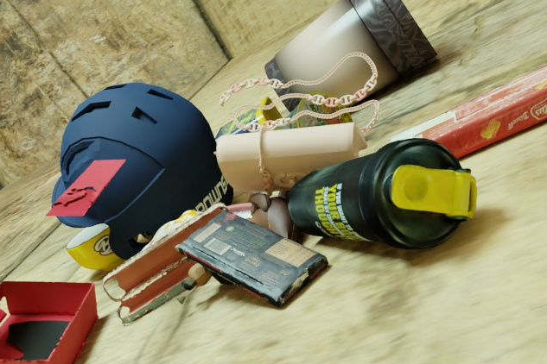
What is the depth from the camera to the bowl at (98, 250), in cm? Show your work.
Edge pixels: (86, 227), (107, 271)
Actual size across the line of sight ≈ 7.6 cm
Size in pixels = sqrt((107 - 86)^2 + (271 - 227)^2) = 49 px
Focal length ≈ 790 px
Distance from the camera = focal length * actual size / size in pixels = 790 * 7.6 / 49 = 122.5 cm
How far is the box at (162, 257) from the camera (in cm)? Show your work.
Edge pixels: (223, 204), (124, 324)
Actual size across the line of sight ≈ 18.9 cm
Size in pixels = sqrt((223 - 124)^2 + (324 - 204)^2) = 156 px
Distance from the camera = focal length * actual size / size in pixels = 790 * 18.9 / 156 = 95.7 cm
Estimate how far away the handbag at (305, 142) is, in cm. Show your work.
Edge pixels: (217, 148), (380, 105)
Actual size across the line of sight ≈ 19.4 cm
Size in pixels = sqrt((380 - 217)^2 + (148 - 105)^2) = 169 px
Distance from the camera = focal length * actual size / size in pixels = 790 * 19.4 / 169 = 90.7 cm
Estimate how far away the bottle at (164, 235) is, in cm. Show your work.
Edge pixels: (128, 260), (200, 213)
Actual size across the line of sight ≈ 11.1 cm
Size in pixels = sqrt((200 - 128)^2 + (260 - 213)^2) = 86 px
Distance from the camera = focal length * actual size / size in pixels = 790 * 11.1 / 86 = 102.0 cm
